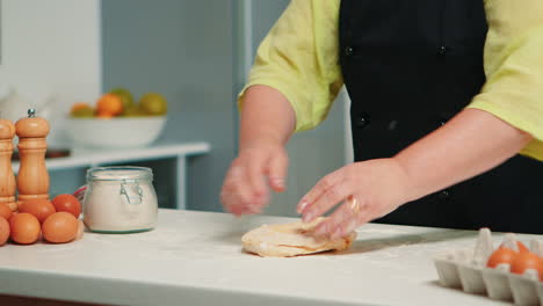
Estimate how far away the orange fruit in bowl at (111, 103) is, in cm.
413.9
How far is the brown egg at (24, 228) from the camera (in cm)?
196.1
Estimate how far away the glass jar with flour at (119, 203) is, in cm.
205.5
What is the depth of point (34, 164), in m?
2.114
